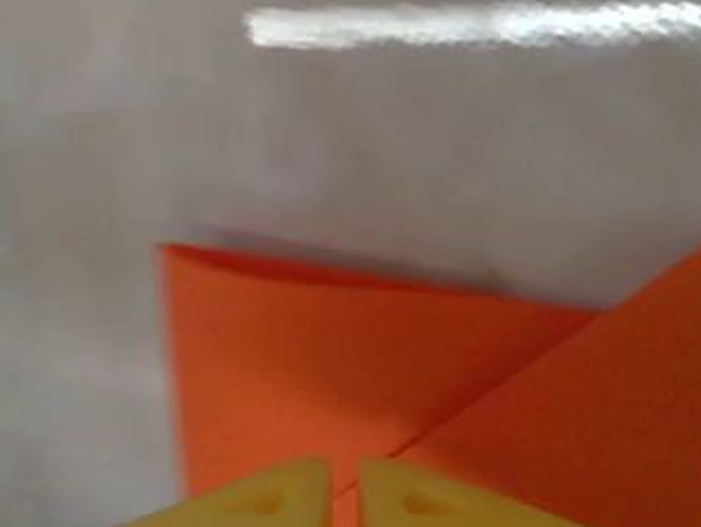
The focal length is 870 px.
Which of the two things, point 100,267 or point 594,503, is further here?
point 100,267

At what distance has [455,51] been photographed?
0.291 ft

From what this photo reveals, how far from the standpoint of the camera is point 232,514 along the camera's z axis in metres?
0.079

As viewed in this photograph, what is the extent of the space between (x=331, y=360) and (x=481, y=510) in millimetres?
31

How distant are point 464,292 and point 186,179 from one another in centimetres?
4.0

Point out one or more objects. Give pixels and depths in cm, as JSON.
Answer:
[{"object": "orange paper", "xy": [342, 347], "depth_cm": 10.4}]

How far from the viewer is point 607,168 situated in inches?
3.36

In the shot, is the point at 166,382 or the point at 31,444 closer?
the point at 166,382

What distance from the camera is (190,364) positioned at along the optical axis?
0.118m

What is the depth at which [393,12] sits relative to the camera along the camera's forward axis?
0.091m

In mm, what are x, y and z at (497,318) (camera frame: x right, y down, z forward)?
(16, 6, 94)

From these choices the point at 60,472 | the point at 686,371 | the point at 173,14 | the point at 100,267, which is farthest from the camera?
the point at 60,472

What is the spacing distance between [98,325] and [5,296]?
21 mm

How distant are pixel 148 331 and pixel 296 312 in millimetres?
31

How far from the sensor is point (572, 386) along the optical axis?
0.089 metres

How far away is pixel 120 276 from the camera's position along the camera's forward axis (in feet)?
0.414

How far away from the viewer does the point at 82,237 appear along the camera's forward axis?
12.8 cm

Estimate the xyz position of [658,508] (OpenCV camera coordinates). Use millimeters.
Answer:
(30, 24, 89)
